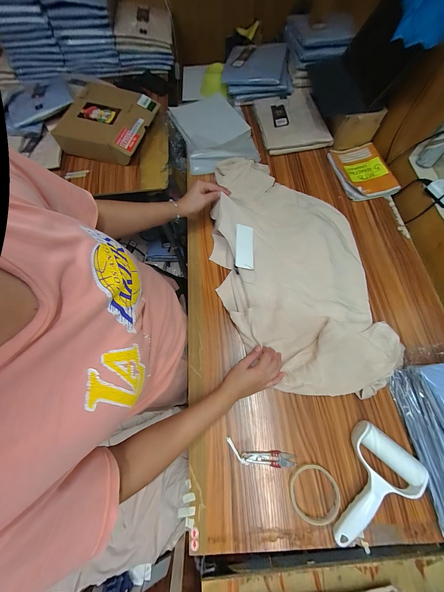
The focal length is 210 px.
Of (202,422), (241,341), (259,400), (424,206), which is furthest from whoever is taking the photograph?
(424,206)

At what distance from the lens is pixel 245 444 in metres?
0.424

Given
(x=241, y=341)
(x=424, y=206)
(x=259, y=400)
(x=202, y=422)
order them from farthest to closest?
(x=424, y=206) > (x=241, y=341) > (x=259, y=400) > (x=202, y=422)

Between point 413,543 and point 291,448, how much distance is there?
234mm

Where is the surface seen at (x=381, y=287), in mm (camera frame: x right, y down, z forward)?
(416, -21, 557)

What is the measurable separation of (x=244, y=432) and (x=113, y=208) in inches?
20.78

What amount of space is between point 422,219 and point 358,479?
0.644m

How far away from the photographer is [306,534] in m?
0.369

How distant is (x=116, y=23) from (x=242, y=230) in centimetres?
111.6

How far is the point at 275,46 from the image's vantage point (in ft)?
2.706

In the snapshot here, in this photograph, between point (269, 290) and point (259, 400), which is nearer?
point (259, 400)

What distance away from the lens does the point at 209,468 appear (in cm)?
41.1

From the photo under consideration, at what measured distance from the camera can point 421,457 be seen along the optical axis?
382mm

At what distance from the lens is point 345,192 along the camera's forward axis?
2.145 feet

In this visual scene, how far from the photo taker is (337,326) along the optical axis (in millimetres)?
463

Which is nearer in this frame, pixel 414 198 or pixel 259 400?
pixel 259 400

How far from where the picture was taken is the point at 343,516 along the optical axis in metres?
0.364

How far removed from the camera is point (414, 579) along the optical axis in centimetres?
33.6

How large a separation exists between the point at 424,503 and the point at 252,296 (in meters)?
0.496

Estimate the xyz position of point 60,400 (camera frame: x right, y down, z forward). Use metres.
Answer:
(-0.139, 0.090, 0.184)

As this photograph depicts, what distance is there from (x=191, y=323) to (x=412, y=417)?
1.557 ft

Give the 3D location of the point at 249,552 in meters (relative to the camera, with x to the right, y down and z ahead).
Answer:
(0.047, 0.436, 0.363)
